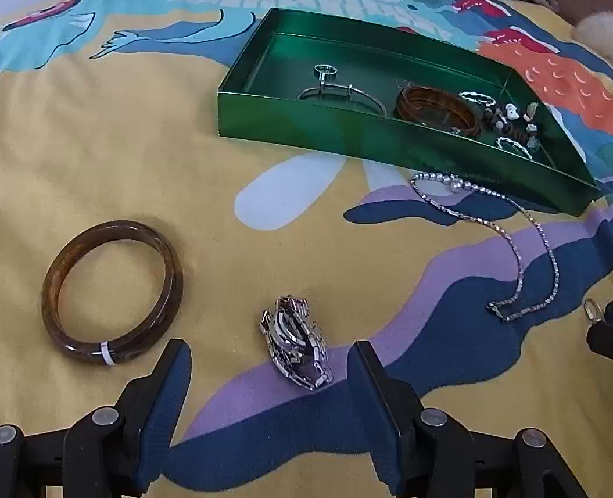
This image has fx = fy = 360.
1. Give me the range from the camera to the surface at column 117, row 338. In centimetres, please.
13.8
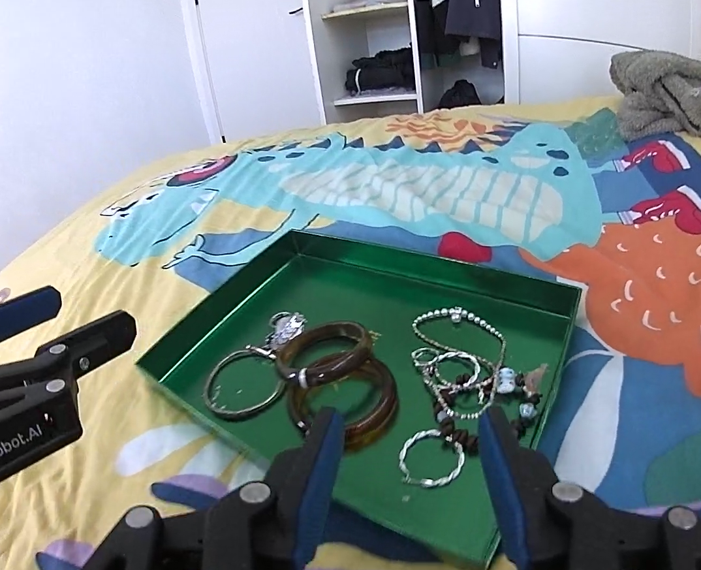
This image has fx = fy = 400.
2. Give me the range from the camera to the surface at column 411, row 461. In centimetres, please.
22.5
